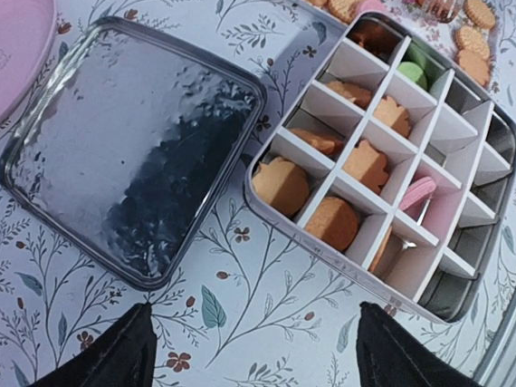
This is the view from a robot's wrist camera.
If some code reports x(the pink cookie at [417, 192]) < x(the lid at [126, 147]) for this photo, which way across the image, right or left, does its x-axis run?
left
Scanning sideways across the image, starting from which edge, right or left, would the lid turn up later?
right
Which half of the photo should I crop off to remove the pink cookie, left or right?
right
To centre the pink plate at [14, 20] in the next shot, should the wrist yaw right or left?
left
